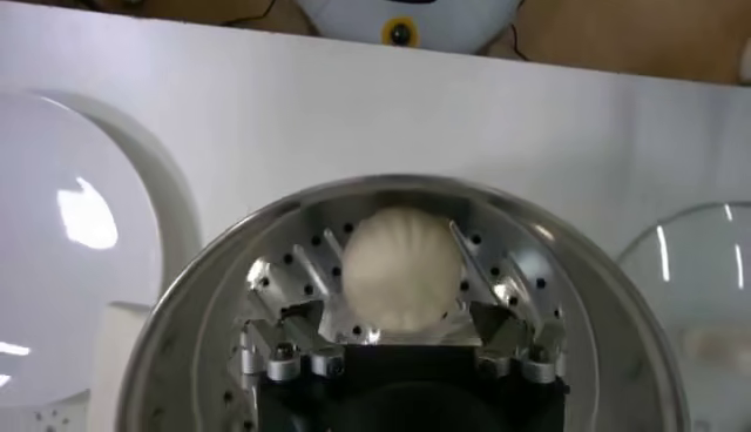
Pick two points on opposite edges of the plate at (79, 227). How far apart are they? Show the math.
Actual span ≈ 28.3 cm
Opposite edges: (81, 115), (81, 390)
Span in pixels = 390 − 115 = 275 px
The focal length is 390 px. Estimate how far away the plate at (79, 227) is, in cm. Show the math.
Depth = focal length × actual span / span in pixels = 390 × 28.3 / 275 = 40.1 cm
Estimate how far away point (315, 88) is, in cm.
39.0
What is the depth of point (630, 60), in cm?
106.6
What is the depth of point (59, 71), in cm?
38.7
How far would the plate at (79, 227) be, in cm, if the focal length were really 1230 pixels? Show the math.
Depth = focal length × actual span / span in pixels = 1230 × 28.3 / 275 = 126.6 cm
